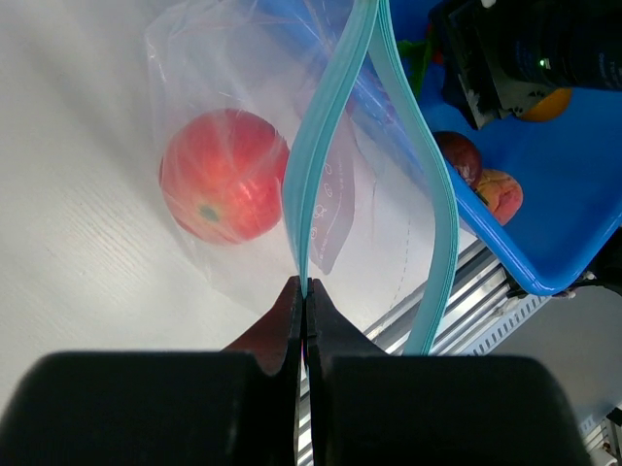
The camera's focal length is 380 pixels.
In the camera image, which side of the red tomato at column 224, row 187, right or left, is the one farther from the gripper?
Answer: left
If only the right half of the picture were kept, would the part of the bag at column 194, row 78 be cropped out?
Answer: yes
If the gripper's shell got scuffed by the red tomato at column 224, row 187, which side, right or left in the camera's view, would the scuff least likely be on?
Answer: right
